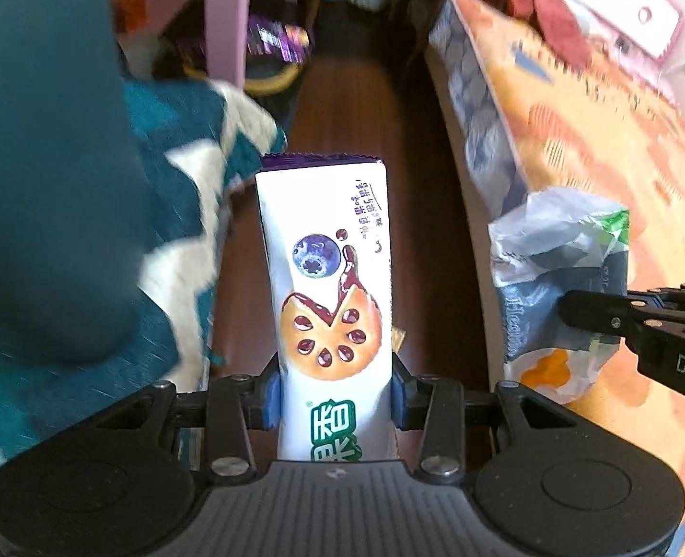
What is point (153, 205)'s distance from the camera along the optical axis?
31.3 centimetres

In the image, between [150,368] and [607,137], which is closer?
[150,368]

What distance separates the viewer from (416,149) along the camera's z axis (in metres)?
0.973

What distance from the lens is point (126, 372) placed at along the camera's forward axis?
0.262m

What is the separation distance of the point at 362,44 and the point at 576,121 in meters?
0.931

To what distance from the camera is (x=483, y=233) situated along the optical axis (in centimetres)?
62.3

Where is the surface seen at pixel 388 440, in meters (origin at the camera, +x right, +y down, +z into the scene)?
(0.016, 0.054, 0.111)

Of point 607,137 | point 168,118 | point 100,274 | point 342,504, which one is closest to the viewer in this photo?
point 342,504

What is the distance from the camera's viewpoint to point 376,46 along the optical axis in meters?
1.186

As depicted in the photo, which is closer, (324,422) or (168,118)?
(324,422)

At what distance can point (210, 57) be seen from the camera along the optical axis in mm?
452

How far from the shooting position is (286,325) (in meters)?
0.107

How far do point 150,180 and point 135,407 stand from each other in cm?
31.6

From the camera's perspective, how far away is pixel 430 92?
1.050 m

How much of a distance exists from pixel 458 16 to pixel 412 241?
615 millimetres

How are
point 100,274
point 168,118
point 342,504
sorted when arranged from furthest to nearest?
point 168,118, point 100,274, point 342,504

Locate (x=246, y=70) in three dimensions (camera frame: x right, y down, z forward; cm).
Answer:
(-16.6, -36.0, 53.2)

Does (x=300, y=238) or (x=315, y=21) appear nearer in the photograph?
(x=300, y=238)

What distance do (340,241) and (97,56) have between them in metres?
0.178

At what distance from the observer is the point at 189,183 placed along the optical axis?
353 mm

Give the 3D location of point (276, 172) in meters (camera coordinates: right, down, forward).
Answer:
(-0.021, -0.033, 0.108)

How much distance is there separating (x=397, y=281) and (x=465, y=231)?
10.09 inches

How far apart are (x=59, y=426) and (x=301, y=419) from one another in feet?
0.927
